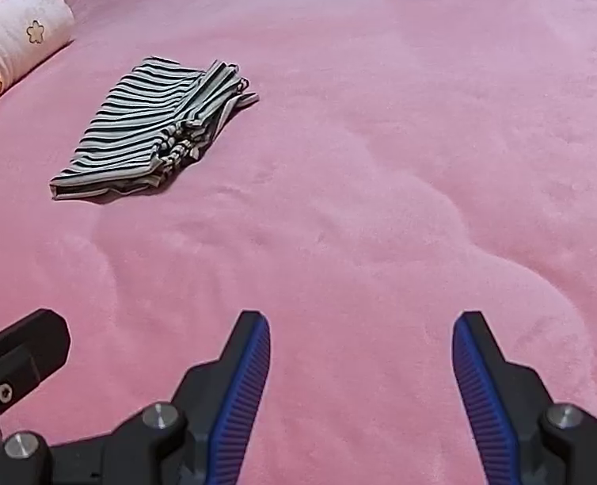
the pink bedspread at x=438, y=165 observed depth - 518 millimetres
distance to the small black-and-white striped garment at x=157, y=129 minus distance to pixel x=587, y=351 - 285 millimetres
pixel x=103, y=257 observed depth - 521 millimetres
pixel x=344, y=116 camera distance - 619 millimetres
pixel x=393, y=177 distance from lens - 516 millimetres
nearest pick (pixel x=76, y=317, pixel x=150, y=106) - Pixel x=76, y=317
